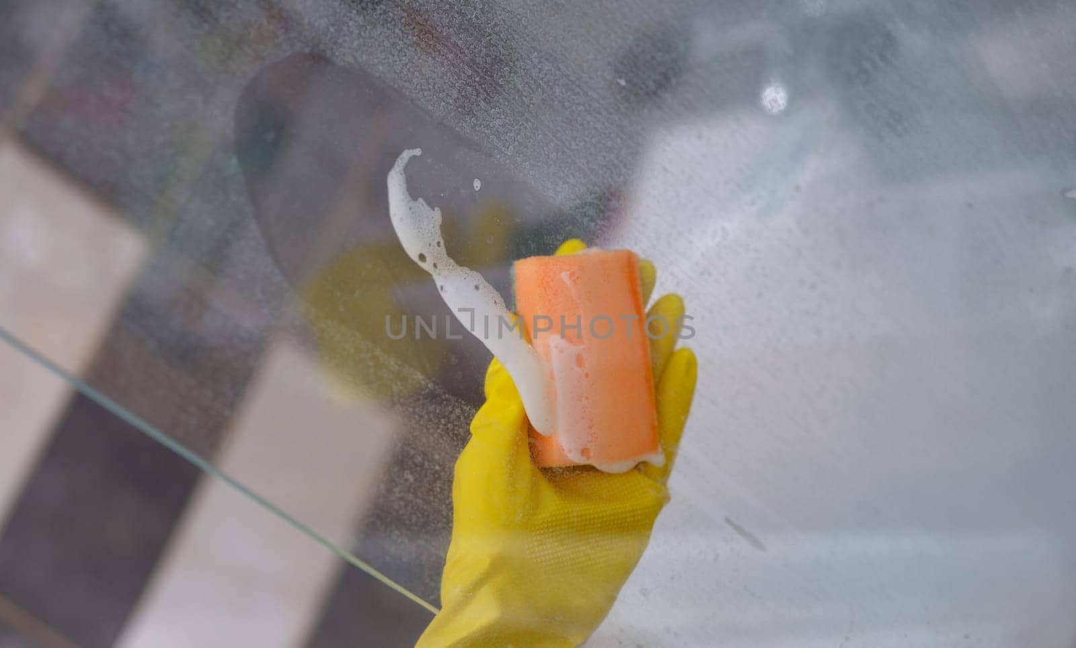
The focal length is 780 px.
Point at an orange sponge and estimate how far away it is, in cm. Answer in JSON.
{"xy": [590, 357], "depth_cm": 37.0}
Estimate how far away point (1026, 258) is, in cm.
46.3
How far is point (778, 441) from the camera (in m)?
0.46
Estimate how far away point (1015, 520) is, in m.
0.46
